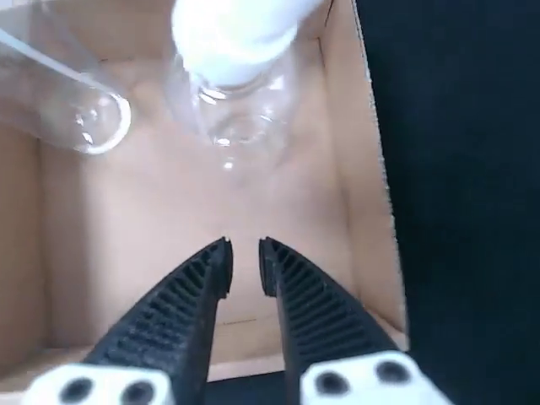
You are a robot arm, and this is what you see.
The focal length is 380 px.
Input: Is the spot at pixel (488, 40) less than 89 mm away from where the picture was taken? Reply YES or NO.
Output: NO
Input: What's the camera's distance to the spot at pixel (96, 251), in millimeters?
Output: 186 mm
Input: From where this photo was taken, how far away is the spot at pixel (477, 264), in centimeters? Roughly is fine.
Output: 20 cm
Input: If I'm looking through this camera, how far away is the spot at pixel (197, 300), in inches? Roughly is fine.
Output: 4 in
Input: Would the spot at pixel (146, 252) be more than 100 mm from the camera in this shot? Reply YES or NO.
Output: YES
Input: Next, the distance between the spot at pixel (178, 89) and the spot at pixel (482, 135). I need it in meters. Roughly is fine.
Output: 0.16 m
